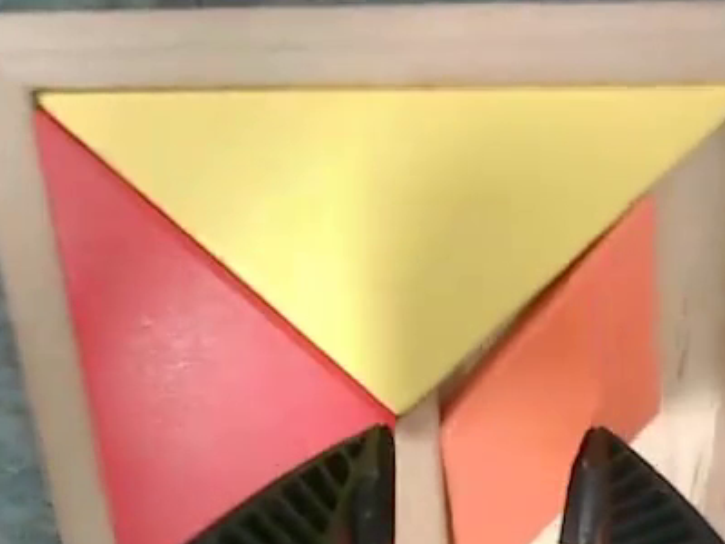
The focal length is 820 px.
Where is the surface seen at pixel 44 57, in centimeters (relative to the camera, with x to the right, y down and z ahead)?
(-4.7, -3.2, 12.9)

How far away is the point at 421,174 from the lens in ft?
0.417

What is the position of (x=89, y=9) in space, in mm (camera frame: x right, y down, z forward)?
(-40, -38, 127)

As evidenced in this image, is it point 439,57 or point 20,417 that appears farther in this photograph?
point 20,417

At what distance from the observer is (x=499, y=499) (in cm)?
14.8

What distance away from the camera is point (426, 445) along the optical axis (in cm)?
14.6

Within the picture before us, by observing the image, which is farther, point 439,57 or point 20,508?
point 20,508

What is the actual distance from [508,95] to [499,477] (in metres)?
0.068

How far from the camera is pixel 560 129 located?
0.402 ft

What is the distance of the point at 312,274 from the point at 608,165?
0.163 feet

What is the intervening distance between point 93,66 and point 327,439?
0.072 m

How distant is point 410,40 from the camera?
121 mm

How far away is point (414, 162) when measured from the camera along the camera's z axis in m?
0.127

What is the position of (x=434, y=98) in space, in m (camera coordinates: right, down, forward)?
(0.011, -0.026, 0.123)

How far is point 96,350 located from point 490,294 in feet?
0.227

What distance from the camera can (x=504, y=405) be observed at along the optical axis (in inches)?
5.52

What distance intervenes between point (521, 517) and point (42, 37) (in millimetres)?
112

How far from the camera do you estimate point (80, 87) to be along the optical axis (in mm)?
130

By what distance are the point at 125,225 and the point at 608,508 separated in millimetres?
87

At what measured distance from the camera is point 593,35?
0.386 ft

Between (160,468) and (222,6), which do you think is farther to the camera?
(160,468)
